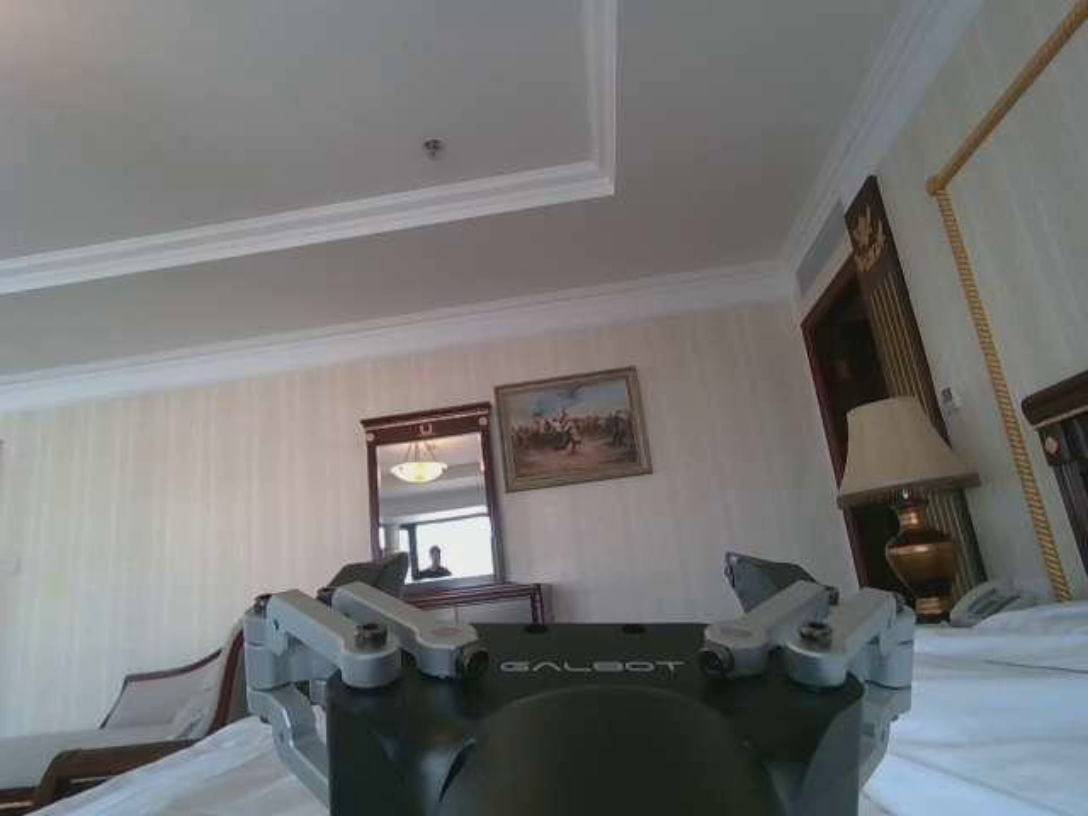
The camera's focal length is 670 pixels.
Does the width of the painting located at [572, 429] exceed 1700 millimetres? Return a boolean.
False
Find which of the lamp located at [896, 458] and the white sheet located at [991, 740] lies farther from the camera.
lamp
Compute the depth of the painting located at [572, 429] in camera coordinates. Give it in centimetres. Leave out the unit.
365.7
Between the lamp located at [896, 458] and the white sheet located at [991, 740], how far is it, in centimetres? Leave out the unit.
179.2
